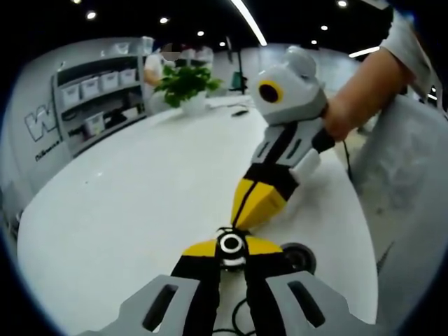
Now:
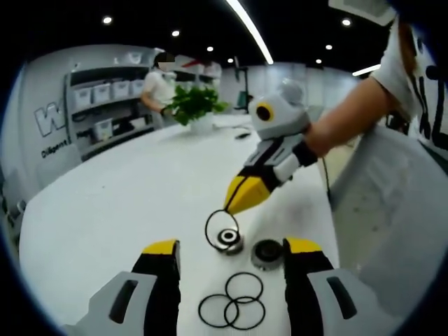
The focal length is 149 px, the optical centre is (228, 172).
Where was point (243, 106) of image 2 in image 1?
[238, 87]
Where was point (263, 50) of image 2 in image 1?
[256, 32]
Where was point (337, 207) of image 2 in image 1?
[361, 190]
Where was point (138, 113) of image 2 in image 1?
[130, 103]
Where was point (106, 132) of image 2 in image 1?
[98, 127]
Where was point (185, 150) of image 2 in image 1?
[176, 133]
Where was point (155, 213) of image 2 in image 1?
[137, 212]
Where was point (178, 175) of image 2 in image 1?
[166, 160]
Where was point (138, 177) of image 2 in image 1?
[123, 168]
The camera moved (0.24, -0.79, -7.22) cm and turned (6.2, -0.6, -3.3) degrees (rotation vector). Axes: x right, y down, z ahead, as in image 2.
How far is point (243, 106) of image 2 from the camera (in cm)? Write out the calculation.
Same point in image 1: (238, 87)
Lens distortion: too large to triangulate
Depth ≈ 200.0 cm
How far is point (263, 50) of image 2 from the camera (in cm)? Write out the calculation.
Same point in image 1: (256, 32)
Lens distortion: too large to triangulate
Depth ≈ 326.7 cm
